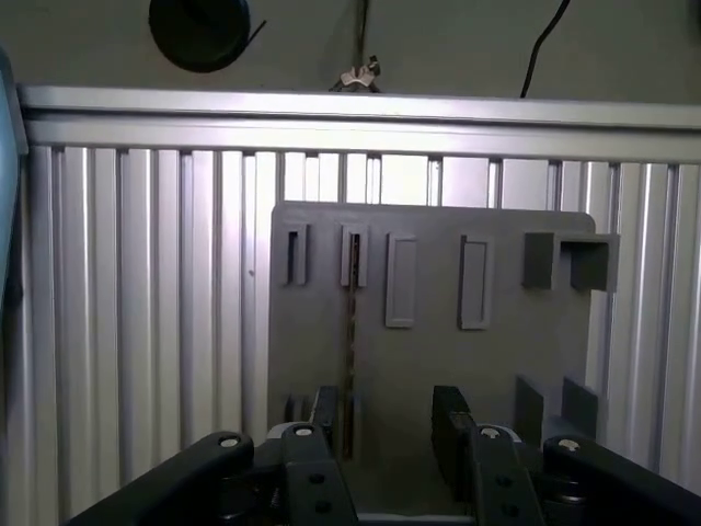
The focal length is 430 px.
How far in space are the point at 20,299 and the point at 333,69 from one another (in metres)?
0.942

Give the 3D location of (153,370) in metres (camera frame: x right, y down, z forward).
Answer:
(-0.128, 0.067, 0.279)

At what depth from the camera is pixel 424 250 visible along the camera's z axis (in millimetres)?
270

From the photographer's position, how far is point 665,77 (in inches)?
42.69

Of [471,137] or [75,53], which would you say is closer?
[471,137]

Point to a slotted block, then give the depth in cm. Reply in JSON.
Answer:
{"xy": [353, 255], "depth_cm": 25.2}

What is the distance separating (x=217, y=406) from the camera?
0.282m

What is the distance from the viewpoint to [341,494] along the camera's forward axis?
0.277ft

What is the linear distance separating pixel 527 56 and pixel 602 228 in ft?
3.145

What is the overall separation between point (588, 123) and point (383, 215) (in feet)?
0.485

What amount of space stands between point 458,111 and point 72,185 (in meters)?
0.248

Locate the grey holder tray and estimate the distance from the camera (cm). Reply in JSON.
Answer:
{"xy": [438, 363], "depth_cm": 27.6}

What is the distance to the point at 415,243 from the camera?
0.264 metres

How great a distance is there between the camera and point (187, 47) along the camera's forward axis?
3.337ft

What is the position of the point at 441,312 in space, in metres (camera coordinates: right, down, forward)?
(0.057, 0.029, 0.274)

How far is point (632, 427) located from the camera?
29.0 centimetres

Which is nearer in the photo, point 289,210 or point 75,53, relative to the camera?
point 289,210

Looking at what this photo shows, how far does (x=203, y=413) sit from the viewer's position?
0.923 feet
